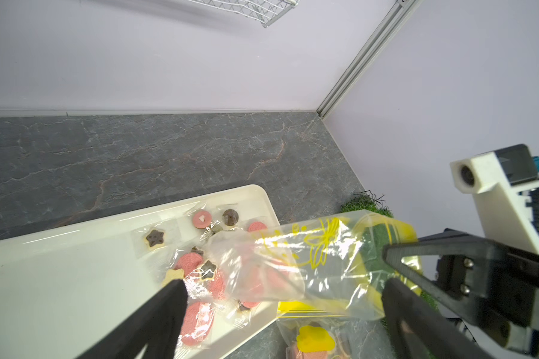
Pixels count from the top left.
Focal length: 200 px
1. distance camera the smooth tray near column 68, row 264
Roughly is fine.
256 mm
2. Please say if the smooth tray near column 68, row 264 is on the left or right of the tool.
Left
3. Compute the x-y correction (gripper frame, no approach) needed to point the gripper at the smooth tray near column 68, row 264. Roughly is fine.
Left 269 mm, then down 120 mm
